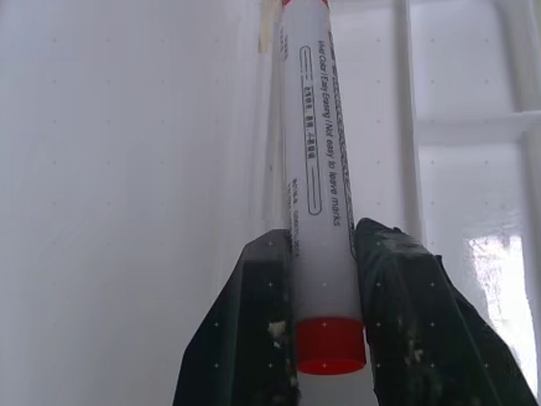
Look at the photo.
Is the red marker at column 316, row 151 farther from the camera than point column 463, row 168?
No
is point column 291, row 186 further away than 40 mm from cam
Yes
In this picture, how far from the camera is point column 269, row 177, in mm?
163 mm
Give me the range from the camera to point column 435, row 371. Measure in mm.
60 mm
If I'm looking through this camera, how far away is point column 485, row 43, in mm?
176 mm
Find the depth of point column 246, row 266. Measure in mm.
78 mm
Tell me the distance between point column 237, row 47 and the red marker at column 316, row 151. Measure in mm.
91 mm
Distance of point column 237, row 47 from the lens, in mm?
180 mm
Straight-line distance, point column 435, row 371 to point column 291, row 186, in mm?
53 mm
